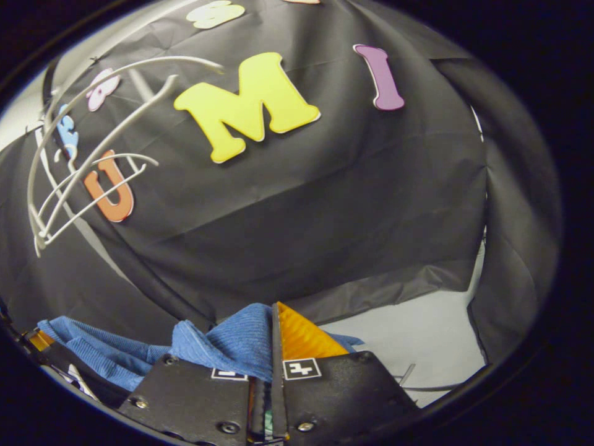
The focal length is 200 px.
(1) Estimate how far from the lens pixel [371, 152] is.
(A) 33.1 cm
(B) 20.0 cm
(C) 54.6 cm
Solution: C
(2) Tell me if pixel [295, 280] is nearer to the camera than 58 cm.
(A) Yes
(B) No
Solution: B
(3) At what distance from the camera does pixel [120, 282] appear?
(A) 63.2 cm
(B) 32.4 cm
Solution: A
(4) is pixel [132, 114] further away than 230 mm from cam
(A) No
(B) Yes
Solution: B
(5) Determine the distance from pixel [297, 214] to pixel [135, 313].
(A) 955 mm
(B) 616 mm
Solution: A
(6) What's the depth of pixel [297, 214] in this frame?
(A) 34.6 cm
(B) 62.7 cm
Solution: B
